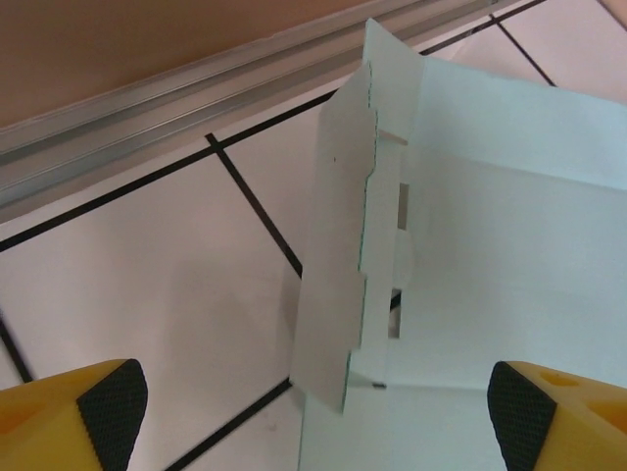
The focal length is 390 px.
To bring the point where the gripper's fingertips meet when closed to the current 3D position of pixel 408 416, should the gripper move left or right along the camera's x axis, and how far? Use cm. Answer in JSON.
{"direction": "right", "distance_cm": 3.6}

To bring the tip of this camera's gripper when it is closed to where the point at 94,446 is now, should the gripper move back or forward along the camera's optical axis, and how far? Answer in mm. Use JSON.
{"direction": "back", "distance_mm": 19}

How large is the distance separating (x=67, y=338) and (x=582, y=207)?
9.75 inches

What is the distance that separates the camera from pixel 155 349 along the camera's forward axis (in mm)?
139

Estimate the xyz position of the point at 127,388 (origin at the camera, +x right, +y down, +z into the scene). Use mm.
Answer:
(-41, 34, 87)

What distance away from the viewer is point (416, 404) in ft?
0.501

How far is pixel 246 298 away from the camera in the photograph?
0.152 metres

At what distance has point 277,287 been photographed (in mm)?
156

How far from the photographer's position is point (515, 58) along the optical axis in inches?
9.29

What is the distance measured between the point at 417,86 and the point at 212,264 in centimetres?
11.5

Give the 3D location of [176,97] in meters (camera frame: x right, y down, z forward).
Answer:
(-0.061, -0.063, 0.173)

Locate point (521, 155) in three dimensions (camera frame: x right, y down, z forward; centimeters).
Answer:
(11.1, -4.4, 20.4)

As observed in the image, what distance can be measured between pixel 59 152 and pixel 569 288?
0.775 ft

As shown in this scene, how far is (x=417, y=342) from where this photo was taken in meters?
0.161

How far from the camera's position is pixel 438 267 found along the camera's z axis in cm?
17.5

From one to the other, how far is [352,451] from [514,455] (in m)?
0.072

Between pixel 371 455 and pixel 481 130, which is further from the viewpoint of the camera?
pixel 481 130

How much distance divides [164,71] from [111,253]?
0.092m

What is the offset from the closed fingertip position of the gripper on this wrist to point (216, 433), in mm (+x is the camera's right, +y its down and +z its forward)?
(-35, 34, 40)

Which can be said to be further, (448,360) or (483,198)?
(483,198)

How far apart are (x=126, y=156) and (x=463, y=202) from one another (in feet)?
0.510

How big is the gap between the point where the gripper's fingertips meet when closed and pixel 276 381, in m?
0.056

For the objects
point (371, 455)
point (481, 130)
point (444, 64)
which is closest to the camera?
point (371, 455)

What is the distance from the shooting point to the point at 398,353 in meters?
0.158

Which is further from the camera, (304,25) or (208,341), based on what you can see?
(304,25)

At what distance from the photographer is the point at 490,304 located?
0.175 metres

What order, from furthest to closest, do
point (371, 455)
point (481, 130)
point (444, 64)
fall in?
point (481, 130), point (444, 64), point (371, 455)
